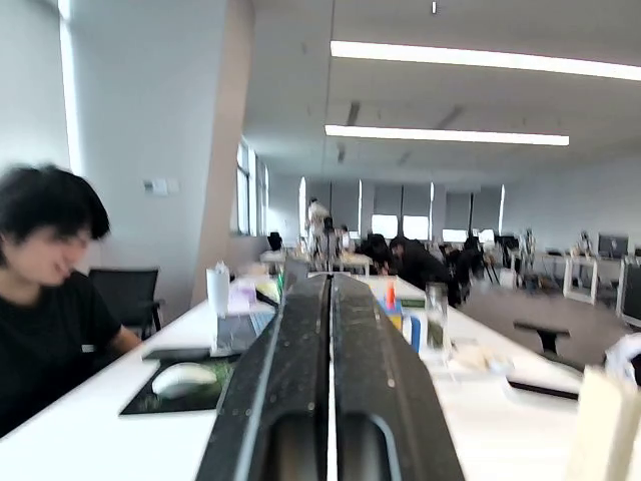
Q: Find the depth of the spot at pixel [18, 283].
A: ~62.6 cm
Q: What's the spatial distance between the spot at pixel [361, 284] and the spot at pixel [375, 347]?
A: ~2.6 cm
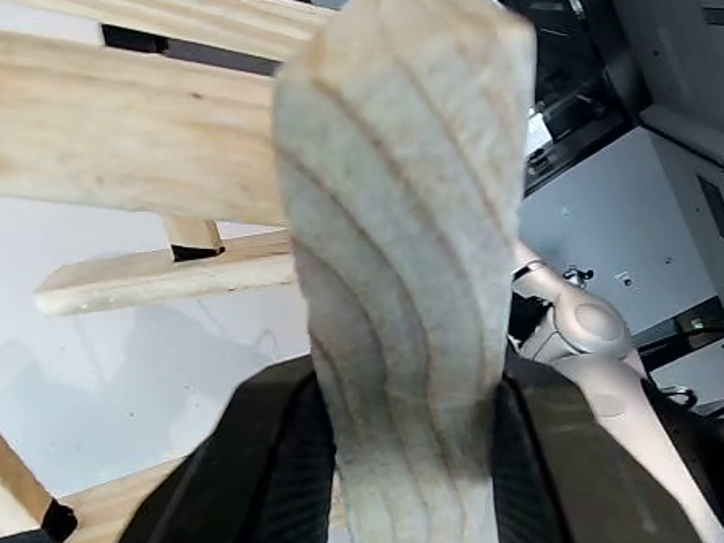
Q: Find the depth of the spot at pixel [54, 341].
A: ~35.9 cm
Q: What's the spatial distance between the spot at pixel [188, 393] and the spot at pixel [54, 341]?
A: ~10.6 cm
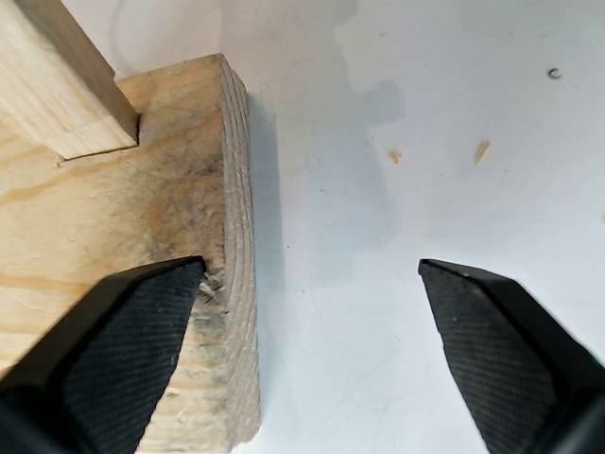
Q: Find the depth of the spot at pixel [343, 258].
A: ~12.6 cm
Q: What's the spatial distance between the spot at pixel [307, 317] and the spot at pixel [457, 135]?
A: ~10.2 cm
